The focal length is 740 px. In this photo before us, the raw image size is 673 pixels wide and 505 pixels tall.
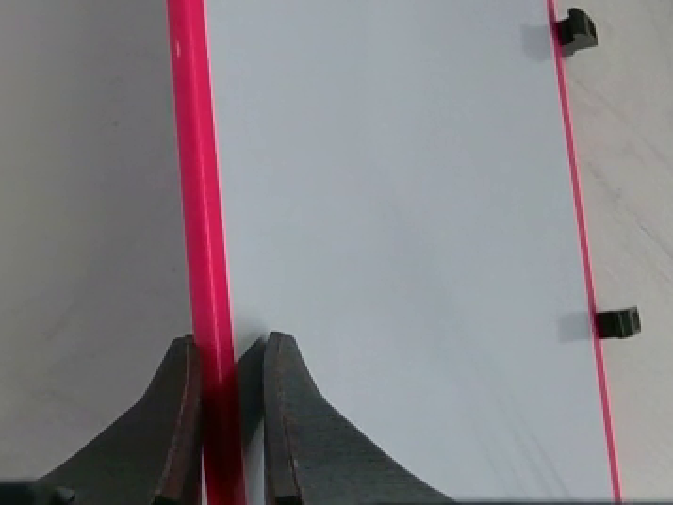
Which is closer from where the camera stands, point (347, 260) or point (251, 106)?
point (251, 106)

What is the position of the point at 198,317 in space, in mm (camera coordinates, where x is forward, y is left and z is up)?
(144, 27, -13)

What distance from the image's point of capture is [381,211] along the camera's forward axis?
218mm

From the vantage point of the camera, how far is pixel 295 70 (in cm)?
18.8

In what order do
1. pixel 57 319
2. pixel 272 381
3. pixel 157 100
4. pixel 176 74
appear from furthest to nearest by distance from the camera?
pixel 157 100 → pixel 57 319 → pixel 176 74 → pixel 272 381

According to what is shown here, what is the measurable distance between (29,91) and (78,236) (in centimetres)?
7.0

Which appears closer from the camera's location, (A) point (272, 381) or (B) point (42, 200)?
(A) point (272, 381)

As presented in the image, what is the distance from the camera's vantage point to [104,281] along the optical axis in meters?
0.320

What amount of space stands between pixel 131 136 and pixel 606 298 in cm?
24.7

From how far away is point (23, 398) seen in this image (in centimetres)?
30.4

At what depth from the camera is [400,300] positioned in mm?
219

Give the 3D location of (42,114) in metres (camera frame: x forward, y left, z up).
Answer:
(0.321, 0.133, 0.063)

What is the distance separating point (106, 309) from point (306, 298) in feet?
0.561

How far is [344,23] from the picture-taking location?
0.215 meters

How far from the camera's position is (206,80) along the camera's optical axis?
0.155m

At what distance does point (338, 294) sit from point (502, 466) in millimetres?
116

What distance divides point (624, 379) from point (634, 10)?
194mm

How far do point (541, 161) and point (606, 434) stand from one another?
0.448 feet

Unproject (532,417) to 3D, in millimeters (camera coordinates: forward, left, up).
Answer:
(299, -76, -65)

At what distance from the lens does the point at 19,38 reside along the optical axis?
0.323 metres

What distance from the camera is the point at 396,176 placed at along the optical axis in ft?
0.753

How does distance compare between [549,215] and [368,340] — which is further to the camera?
[549,215]

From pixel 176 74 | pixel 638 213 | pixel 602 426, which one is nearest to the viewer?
pixel 176 74
